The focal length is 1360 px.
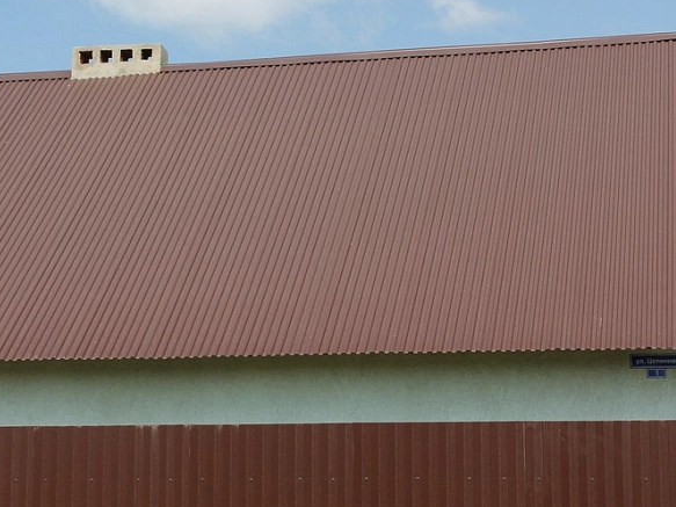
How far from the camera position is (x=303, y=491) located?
1262 centimetres

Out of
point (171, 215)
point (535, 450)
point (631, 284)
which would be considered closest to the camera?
point (535, 450)

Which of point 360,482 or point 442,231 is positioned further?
point 442,231

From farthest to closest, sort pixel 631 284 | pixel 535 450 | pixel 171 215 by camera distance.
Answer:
pixel 171 215 > pixel 631 284 > pixel 535 450

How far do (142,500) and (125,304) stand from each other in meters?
6.68

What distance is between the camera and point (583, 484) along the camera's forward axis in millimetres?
12083

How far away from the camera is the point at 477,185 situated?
20.8 meters

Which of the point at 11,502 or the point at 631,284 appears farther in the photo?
the point at 631,284

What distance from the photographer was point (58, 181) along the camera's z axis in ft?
74.8

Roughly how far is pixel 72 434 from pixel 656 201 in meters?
9.94

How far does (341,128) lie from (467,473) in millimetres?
11461

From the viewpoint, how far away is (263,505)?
499 inches

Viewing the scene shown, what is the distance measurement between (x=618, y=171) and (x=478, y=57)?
16.0 feet

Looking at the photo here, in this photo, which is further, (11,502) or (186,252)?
(186,252)

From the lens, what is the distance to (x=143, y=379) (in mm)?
18980

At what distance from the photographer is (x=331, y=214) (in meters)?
20.7

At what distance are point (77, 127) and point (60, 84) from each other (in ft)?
6.50

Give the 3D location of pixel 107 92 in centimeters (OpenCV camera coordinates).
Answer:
(-437, -305, 2553)

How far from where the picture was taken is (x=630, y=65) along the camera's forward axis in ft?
75.9

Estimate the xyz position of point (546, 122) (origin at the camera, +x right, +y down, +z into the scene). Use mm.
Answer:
(3358, -2111, 21974)

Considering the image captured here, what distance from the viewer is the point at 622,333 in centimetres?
1719

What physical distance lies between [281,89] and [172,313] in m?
6.93

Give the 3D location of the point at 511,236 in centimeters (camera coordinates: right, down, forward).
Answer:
(248, -25, 1951)
